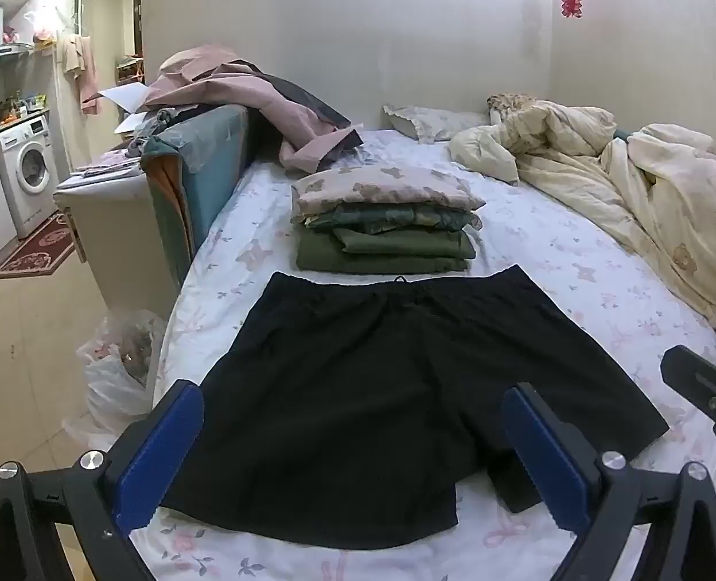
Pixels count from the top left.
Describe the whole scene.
A bed with a white floral sheet fills most of the view, with black shorts spread out flat in front and a stack of folded fabric behind them. A rumpled cream blanket lies on the right side of the bed, and pink and dark fabric is draped over the piece of furniture on the left. Two gripper arms with blue pads reach in from the bottom, and a washing machine is visible in the background on the left.

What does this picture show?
It shows a robot's gripper arms in front of a pair of black shorts laid out on a bed with folded fabric and a rumpled blanket.

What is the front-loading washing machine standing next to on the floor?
It is next to a dark red patterned rug.

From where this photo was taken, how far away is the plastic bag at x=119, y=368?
703mm.

